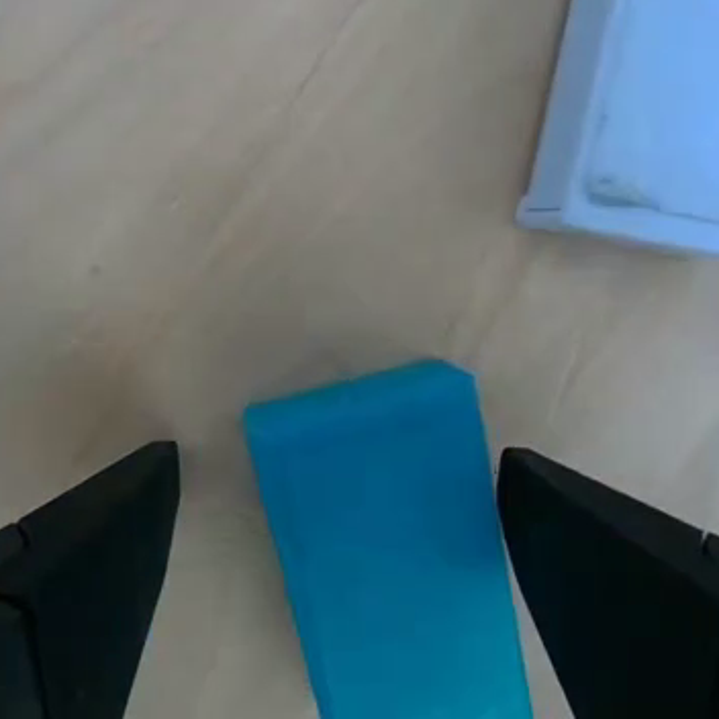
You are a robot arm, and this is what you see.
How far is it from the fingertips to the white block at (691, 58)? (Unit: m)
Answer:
Around 0.079 m to the white block at (691, 58).
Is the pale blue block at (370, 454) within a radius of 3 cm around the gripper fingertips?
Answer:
Yes.
